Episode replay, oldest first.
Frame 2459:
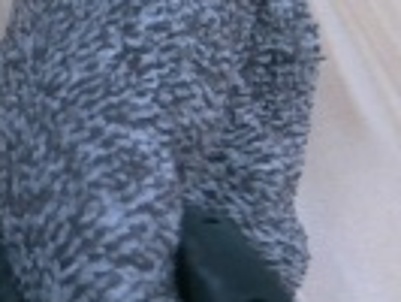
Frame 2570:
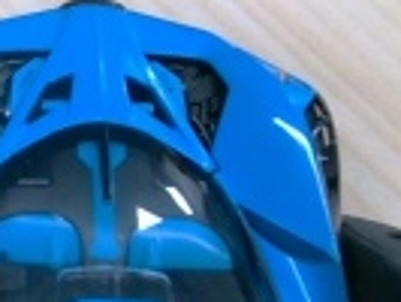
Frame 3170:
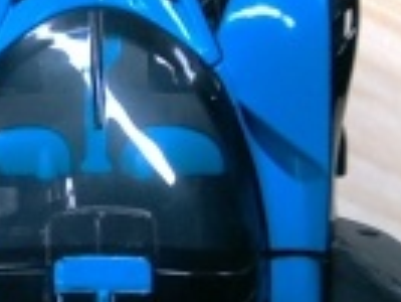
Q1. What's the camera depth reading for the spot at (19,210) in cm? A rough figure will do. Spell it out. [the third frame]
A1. seven centimetres

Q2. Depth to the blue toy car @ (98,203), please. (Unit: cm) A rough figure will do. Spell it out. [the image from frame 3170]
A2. seven centimetres

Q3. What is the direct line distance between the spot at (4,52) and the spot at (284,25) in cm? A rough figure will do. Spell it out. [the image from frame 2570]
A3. seven centimetres

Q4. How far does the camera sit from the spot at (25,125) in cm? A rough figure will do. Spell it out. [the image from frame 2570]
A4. eight centimetres

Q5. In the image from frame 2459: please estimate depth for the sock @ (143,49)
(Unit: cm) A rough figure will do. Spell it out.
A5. nine centimetres

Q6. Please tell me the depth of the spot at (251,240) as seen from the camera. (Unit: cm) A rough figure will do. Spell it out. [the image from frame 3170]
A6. eight centimetres

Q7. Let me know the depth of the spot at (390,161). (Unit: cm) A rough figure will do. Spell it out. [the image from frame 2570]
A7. thirteen centimetres

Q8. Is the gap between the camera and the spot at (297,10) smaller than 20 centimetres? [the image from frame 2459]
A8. yes

